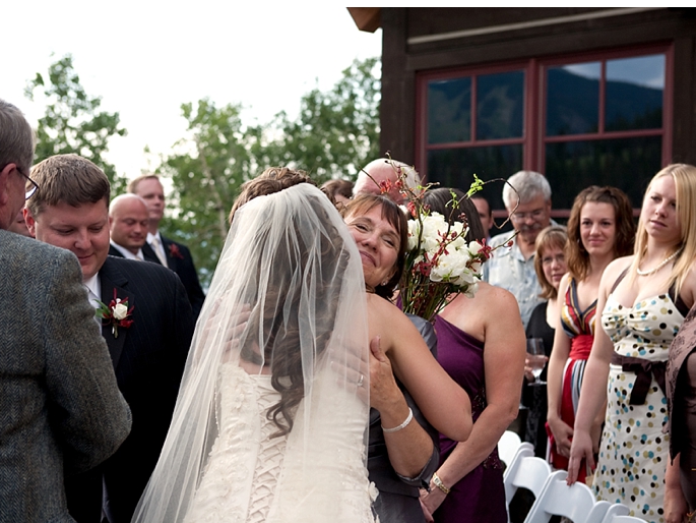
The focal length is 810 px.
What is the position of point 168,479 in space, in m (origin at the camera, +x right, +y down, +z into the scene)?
(-0.51, 0.62, 2.30)

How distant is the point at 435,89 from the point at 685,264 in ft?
18.4

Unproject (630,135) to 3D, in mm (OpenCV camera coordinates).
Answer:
(2765, -1229, 7844)

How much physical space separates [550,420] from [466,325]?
1.98 metres

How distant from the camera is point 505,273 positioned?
626cm

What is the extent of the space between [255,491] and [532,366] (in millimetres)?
3196

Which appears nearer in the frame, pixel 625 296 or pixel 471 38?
pixel 625 296

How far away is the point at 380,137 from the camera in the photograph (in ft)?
31.3

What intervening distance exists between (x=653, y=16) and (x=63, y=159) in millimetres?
6309

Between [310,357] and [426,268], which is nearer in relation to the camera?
[310,357]

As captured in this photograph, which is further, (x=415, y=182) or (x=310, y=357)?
(x=415, y=182)

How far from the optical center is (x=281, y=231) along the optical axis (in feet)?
7.44

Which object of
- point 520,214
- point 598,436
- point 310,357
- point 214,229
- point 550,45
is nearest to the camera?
point 310,357

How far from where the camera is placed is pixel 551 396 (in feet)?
16.2

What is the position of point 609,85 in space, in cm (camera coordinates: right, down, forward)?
(258, -173, 794)

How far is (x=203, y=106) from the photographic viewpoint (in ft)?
83.0

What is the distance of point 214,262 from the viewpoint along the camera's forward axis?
23.6m

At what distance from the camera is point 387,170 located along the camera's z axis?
397 centimetres

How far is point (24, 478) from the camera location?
1.93 meters

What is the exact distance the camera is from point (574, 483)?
11.6 feet

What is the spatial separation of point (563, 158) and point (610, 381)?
4590 millimetres

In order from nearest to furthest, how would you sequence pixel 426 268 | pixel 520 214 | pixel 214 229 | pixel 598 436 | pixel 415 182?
1. pixel 426 268
2. pixel 415 182
3. pixel 598 436
4. pixel 520 214
5. pixel 214 229

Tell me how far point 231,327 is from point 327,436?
1.33 feet
